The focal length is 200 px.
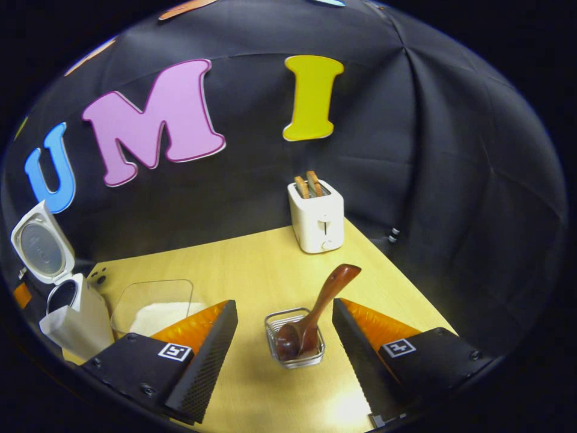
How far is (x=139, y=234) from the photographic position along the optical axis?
1.676ft

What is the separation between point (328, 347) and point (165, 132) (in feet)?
2.04

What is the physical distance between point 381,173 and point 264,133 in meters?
0.40

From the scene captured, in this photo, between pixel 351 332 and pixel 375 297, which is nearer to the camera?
pixel 351 332

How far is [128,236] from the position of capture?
497mm

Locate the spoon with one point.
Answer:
(312,318)

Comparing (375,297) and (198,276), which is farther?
(198,276)

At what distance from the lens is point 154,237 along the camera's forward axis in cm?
54.6

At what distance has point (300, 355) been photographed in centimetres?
19.1

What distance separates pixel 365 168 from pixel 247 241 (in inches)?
18.79

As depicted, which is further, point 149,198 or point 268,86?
point 149,198

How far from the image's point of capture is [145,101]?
0.27 m

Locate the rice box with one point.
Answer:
(89, 319)

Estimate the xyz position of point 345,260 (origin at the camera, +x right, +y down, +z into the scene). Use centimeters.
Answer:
(15.2, 13.1, 47.9)

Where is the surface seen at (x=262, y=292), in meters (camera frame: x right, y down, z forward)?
(-0.059, 0.204, 0.418)

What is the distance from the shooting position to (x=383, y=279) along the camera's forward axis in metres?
0.39

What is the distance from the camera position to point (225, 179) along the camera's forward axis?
0.51 meters

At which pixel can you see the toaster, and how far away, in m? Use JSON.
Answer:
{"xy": [317, 216], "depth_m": 0.453}

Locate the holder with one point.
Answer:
[296,339]

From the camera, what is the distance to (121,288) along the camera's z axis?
41.6 centimetres

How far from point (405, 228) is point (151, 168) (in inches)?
33.88
